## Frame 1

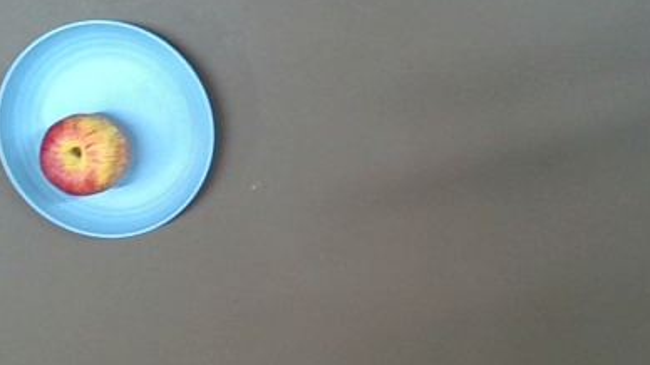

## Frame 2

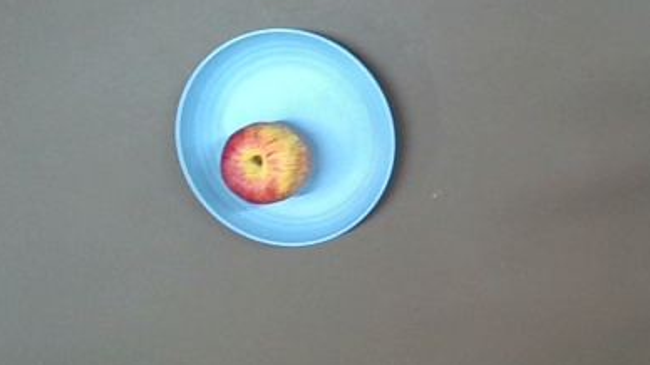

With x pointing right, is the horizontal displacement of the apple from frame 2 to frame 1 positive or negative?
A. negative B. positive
A
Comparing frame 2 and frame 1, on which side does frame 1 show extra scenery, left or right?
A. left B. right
B
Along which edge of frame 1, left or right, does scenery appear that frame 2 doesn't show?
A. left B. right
B
